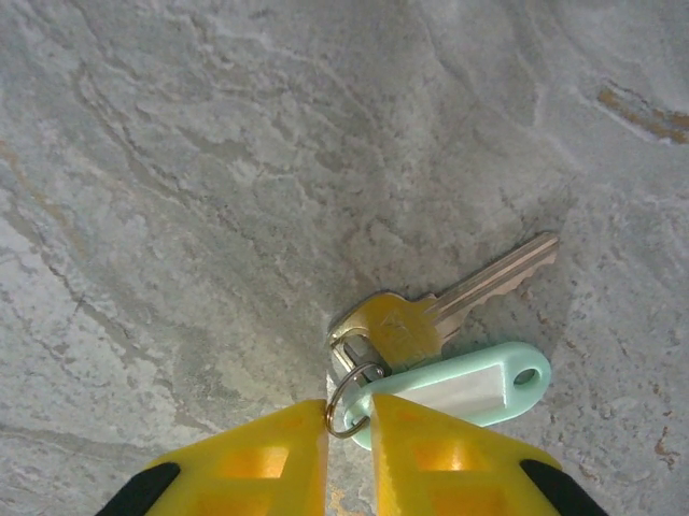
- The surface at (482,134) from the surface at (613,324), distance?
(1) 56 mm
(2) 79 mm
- 1
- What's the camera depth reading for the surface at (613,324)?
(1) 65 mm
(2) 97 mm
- 2
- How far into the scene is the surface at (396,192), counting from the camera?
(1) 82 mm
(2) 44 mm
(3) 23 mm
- 1
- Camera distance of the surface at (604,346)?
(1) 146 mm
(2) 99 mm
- 2
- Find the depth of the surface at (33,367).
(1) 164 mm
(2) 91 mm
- 2
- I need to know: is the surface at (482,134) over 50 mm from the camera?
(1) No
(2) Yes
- 2
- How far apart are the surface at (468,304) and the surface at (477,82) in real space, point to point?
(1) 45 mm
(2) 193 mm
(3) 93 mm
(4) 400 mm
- 1
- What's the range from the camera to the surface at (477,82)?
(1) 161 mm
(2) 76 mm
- 2
